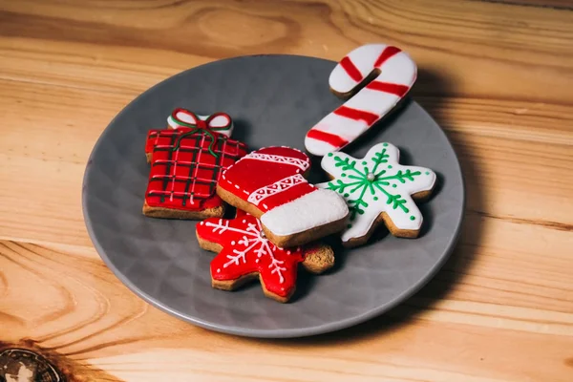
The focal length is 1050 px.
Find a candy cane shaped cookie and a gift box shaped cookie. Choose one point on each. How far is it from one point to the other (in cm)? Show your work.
Candy cane shaped cookie: pixel (366, 97), depth ~ 65.0 cm
Gift box shaped cookie: pixel (189, 165), depth ~ 61.3 cm
Offset across the image ~ 11.4 cm
Depth offset = 65.0 - 61.3 = 3.7 cm
Total distance = sqrt(offset across the image**2 + depth offset**2) = sqrt(11.4**2 + 3.7**2) = 12.0 cm
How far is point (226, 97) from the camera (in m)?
0.668
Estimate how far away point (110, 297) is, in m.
0.594
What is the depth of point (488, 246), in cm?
62.0
